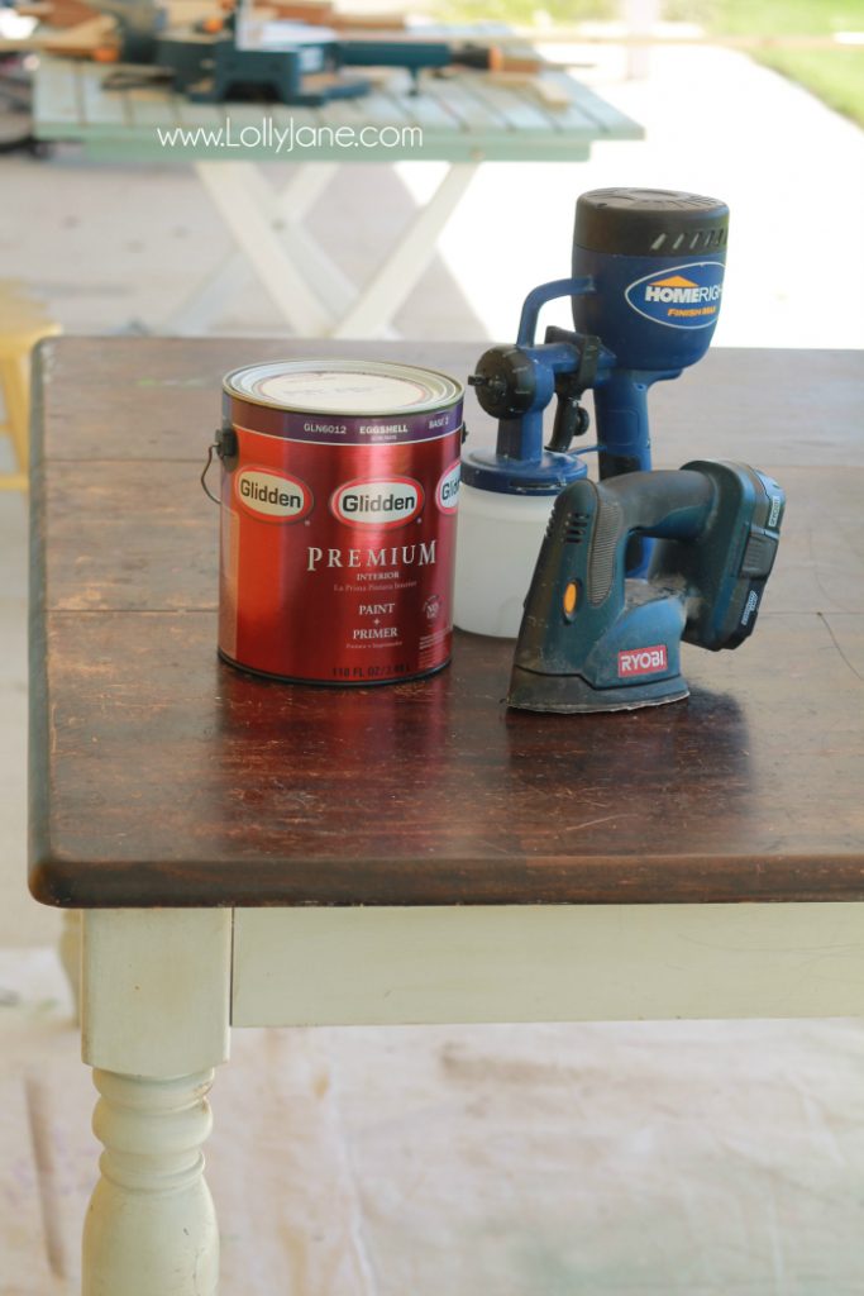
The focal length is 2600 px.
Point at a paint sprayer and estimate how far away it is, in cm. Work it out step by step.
Position in the image: (606, 357)
Endpoints: (459, 625), (685, 194)
Size in the image = √((685 - 459)² + (625 - 194)²) = 487 px
True size ≈ 35.1 cm
Depth = focal length × true size / size in the image = 2600 × 35.1 / 487 = 187.4 cm
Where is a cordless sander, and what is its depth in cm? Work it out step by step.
Position in the image: (655, 608)
Endpoints: (510, 704), (764, 476)
Size in the image = √((764 - 510)² + (704 - 476)²) = 341 px
True size ≈ 23.6 cm
Depth = focal length × true size / size in the image = 2600 × 23.6 / 341 = 179.9 cm
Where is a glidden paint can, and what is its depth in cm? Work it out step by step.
Position in the image: (339, 520)
Endpoints: (334, 684), (342, 362)
Size in the image = √((342 - 334)² + (684 - 362)²) = 322 px
True size ≈ 21.8 cm
Depth = focal length × true size / size in the image = 2600 × 21.8 / 322 = 176.0 cm
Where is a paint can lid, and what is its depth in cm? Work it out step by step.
Position in the image: (344, 387)
Endpoints: (225, 382), (462, 390)
Size in the image = √((462 - 225)² + (390 - 382)²) = 237 px
True size ≈ 16.5 cm
Depth = focal length × true size / size in the image = 2600 × 16.5 / 237 = 181.0 cm
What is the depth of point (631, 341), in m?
1.86
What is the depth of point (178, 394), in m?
2.55
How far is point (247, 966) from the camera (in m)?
1.65
